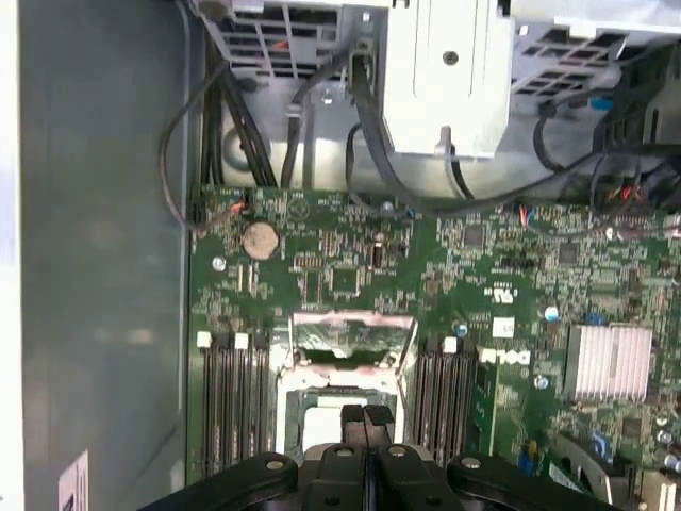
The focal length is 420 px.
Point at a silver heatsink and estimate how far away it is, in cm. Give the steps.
Pixel: (609, 357)
Edges: (568, 362), (649, 363)
Size in the image = √((649 - 568)² + (363 - 362)²) = 81 px
Actual size ≈ 5.0 cm
Depth = focal length × actual size / size in the image = 420 × 5.0 / 81 = 25.9 cm
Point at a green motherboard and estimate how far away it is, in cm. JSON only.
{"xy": [493, 284], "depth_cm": 25.2}
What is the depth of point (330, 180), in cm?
25.7
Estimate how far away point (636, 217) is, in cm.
24.9
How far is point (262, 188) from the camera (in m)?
0.242
